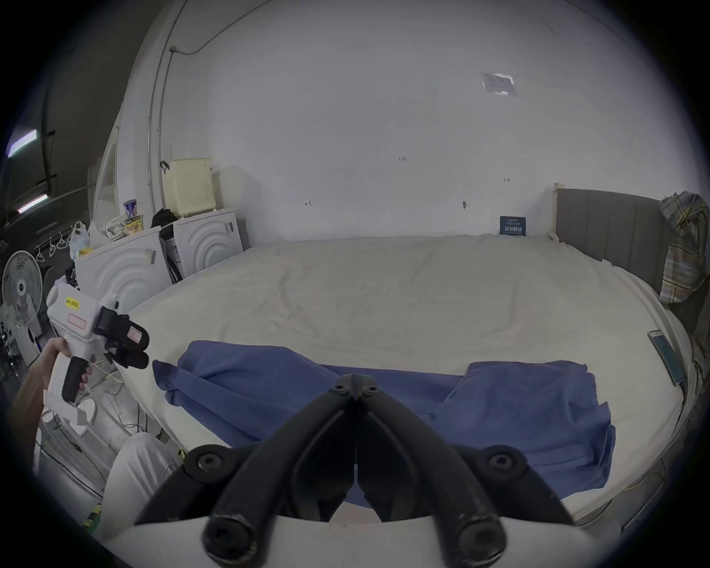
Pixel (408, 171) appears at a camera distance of 1.059 metres.
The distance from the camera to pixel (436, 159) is 0.982 metres.
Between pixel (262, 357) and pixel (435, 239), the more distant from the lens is pixel (435, 239).
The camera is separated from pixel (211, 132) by 1.305 metres.
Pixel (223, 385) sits 0.244 metres from the camera.
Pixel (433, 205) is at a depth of 1.092 metres.
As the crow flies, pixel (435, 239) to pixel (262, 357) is 0.944 metres.
